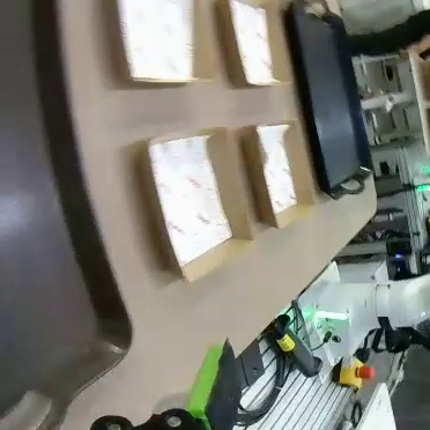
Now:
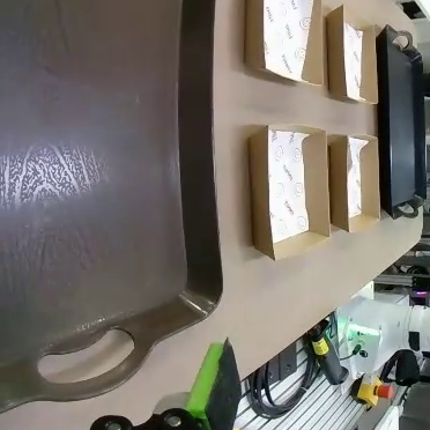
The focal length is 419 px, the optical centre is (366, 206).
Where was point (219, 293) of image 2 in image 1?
[129, 330]
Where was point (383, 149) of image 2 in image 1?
[310, 129]
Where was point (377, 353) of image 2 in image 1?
[349, 336]
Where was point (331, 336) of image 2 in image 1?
[297, 329]
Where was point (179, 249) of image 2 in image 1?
[78, 295]
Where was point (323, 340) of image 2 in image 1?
[286, 336]
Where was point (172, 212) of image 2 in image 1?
[61, 259]
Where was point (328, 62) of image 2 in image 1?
[226, 51]
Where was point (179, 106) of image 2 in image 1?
[46, 147]
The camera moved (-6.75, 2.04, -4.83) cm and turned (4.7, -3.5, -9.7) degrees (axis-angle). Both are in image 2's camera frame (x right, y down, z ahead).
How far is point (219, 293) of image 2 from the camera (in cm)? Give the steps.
Match in image 1: (129, 330)
Lens distortion: too large to triangulate
Estimated depth ≈ 34.8 cm
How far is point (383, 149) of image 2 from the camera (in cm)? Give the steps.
Match in image 1: (310, 129)
Lens distortion: small
Corrected for the turn = (310, 129) rotated by (-4.7, 3.5, 9.7) degrees = (347, 158)
Shift in x = 347 − 383 = -36 px
Pixels from centre = 347 − 366 = -19 px
Depth = (focal length × move right − pixels from centre × move ahead) ÷ shift = (419 × (-6.75) − (-19) × (-4.83)) ÷ (-36) = (-2828.25 − 91.77) ÷ (-36) = -2920.02 ÷ (-36) = 81.1 cm
